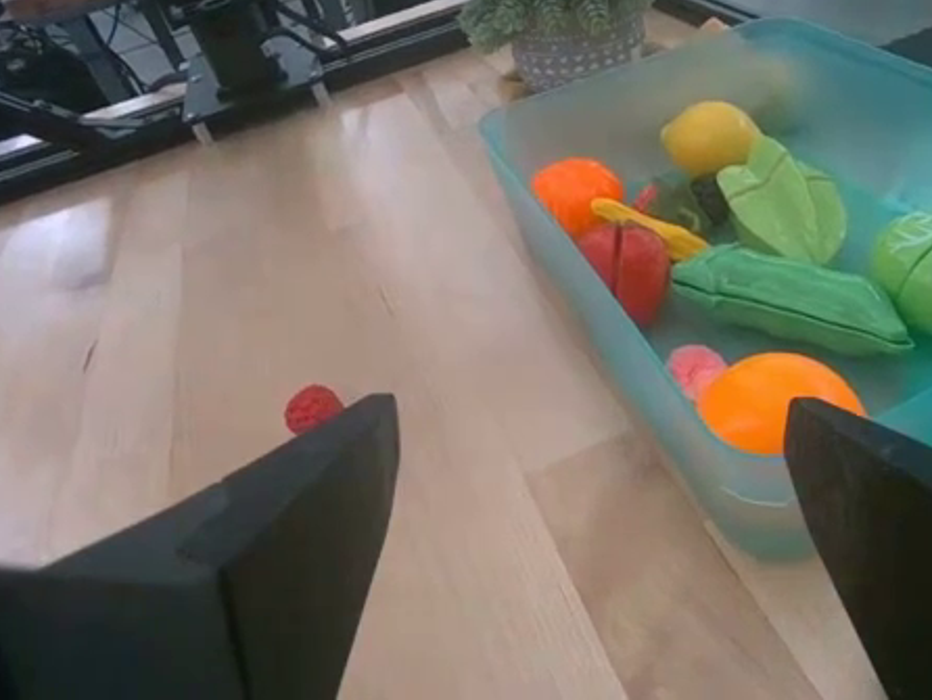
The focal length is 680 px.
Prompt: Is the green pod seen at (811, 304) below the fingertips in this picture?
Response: no

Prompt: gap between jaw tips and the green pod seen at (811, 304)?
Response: 18.4 cm

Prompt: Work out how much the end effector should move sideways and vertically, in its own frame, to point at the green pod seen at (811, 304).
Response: 9.7 cm right, 3.2 cm down

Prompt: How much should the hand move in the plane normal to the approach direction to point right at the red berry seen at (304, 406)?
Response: 10.9 cm left, 8.0 cm down

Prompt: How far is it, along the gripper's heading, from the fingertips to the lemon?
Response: 27.3 cm

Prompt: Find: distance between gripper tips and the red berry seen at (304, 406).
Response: 20.9 cm

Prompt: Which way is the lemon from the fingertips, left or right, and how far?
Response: 8.0 cm right

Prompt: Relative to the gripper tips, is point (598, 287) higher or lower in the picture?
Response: higher

